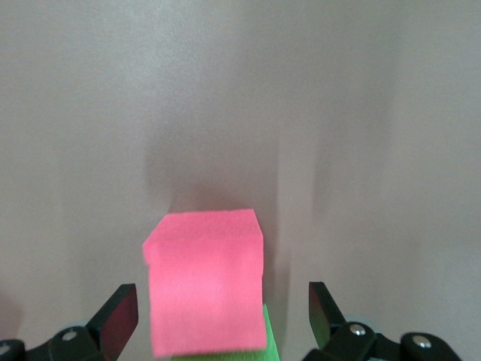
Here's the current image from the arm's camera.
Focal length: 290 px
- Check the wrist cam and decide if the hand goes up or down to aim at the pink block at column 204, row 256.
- Move the hand up.
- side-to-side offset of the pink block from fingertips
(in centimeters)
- Probably 0.7 cm left.
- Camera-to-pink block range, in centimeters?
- Depth: 13.7 cm.
